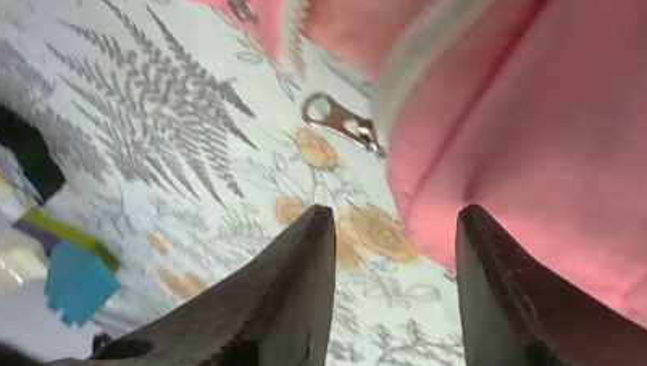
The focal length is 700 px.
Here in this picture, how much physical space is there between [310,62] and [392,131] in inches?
2.23

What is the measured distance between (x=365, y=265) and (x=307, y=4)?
0.14m

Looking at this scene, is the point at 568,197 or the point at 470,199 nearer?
the point at 568,197

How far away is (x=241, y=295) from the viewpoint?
9.8cm

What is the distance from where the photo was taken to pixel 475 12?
9.6cm

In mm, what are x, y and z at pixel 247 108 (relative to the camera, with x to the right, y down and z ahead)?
(-25, -25, 235)

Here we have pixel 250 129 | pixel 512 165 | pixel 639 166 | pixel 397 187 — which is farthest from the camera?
pixel 250 129

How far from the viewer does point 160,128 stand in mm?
294

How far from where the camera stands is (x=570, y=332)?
80 millimetres

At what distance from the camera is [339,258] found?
0.908 feet

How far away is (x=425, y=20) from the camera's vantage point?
0.339ft

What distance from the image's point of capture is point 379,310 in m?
0.29

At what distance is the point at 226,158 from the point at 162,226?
128 mm

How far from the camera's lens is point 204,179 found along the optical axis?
0.30 m

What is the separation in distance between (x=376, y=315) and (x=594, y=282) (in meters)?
0.16

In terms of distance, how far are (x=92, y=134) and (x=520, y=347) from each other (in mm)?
307

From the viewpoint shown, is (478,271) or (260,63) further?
(260,63)

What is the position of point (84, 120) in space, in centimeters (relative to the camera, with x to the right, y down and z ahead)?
(-11.1, -3.0, 34.0)

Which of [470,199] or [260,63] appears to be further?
[260,63]

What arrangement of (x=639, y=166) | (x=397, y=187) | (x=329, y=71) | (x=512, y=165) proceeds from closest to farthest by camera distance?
(x=639, y=166)
(x=512, y=165)
(x=397, y=187)
(x=329, y=71)

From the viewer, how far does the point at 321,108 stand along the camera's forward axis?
0.680 feet

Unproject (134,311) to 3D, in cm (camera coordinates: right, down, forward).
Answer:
(-15.5, 10.7, 61.0)

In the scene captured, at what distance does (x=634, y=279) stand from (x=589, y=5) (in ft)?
0.23
